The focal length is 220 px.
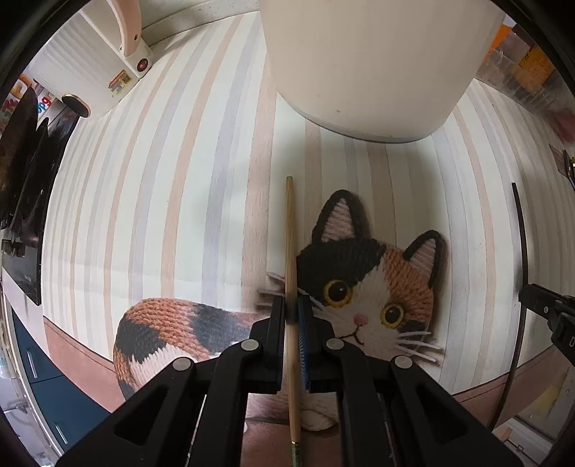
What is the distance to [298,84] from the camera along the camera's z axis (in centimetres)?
10.6

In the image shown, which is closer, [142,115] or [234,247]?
[234,247]

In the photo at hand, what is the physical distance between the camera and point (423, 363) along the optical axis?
11.4 cm

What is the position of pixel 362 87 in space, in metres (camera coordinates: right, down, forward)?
(0.038, -0.080, 0.086)

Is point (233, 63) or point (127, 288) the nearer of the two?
point (127, 288)

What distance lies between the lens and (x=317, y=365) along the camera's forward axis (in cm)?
7.0

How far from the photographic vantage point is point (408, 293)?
120 millimetres

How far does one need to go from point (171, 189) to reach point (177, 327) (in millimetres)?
103

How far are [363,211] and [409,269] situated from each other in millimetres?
47

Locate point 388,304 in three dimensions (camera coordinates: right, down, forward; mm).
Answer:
(63, 38, 121)

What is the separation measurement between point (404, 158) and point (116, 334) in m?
0.277

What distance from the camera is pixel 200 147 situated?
0.151 m

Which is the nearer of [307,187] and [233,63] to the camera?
[307,187]

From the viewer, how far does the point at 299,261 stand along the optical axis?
13.1 cm

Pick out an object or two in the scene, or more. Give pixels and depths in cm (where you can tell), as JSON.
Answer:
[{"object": "knitted cat mat", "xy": [370, 287], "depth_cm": 12.4}, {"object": "dark chopstick", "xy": [524, 256]}, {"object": "light wooden chopstick", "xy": [289, 230], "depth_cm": 13.3}, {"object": "cream container", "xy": [370, 64], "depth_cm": 7.0}, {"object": "striped tablecloth", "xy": [161, 200], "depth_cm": 14.9}, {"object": "white appliance", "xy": [93, 68]}]

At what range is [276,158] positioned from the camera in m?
0.143

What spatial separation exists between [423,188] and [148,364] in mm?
251

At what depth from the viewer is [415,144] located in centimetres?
13.4
